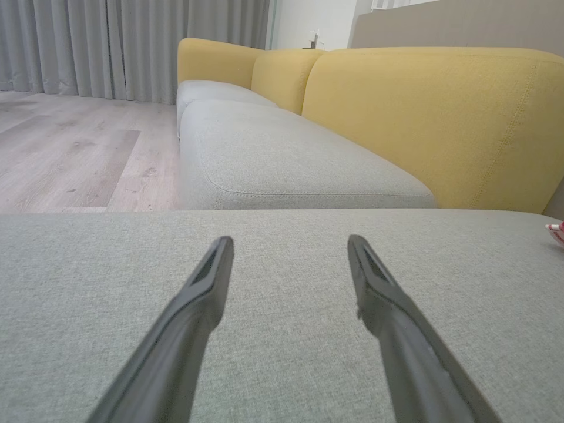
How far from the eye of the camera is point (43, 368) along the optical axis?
139 millimetres

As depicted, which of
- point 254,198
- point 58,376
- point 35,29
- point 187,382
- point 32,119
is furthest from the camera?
point 35,29

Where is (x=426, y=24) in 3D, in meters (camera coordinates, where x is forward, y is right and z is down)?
(1.159, 0.591, -0.763)

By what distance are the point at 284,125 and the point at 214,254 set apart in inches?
35.44

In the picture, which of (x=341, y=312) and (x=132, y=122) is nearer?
(x=341, y=312)

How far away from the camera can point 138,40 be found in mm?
2933

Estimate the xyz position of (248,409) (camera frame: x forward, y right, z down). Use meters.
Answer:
(0.135, -0.016, 0.097)

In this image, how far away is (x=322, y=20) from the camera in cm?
198.6

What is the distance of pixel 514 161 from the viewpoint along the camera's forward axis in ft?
1.979

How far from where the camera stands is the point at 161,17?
9.550 feet

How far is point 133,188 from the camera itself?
1.193 meters

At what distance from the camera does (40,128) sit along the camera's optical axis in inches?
69.66

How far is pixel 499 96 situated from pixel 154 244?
72.3cm

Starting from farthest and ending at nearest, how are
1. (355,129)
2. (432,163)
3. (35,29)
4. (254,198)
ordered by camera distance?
(35,29) → (355,129) → (432,163) → (254,198)

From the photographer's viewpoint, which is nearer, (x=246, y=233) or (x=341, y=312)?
(x=341, y=312)

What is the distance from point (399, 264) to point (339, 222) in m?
0.099

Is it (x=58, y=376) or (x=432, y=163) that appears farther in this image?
(x=432, y=163)

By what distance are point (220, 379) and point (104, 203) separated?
1102mm

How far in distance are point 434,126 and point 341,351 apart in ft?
2.428

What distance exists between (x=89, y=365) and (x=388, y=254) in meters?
0.250

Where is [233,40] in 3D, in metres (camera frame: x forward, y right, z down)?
(3.201, -0.531, -1.873)

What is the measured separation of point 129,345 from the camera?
158 millimetres

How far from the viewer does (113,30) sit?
9.269 ft
